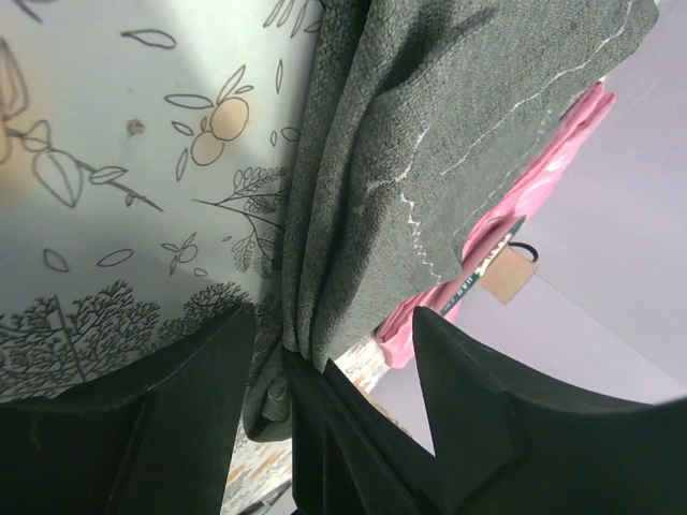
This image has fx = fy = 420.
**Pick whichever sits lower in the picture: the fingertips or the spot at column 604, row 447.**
The spot at column 604, row 447.

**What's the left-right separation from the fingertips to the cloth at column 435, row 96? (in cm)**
Right: 2.4 centimetres.

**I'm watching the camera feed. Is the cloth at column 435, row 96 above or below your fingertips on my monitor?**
Above.

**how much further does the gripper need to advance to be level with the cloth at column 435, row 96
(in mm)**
9 millimetres.

